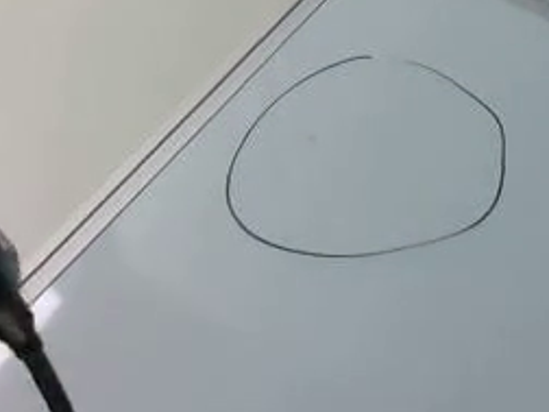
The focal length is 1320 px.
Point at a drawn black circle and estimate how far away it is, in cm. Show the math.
Location: (367, 155)
Opposite edges: (232, 156), (506, 156)
Apparent span = 506 - 232 = 274 px
Physical span ~ 13.3 cm
Depth = focal length * physical span / apparent span = 1320 * 13.3 / 274 = 64.1 cm
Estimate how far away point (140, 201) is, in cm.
62.4
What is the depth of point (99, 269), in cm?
60.2
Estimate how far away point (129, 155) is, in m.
0.646
